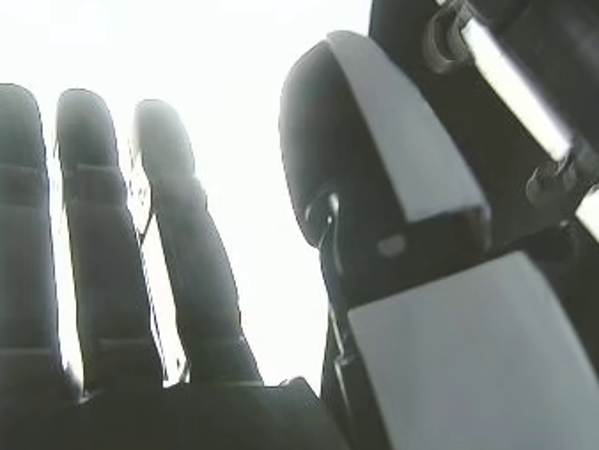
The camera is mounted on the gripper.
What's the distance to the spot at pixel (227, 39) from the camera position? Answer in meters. About 0.418 m
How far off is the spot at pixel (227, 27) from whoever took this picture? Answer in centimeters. About 41.5 cm
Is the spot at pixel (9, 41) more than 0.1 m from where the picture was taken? Yes
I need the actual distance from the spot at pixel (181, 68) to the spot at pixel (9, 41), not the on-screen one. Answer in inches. About 4.5 in
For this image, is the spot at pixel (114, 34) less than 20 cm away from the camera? No
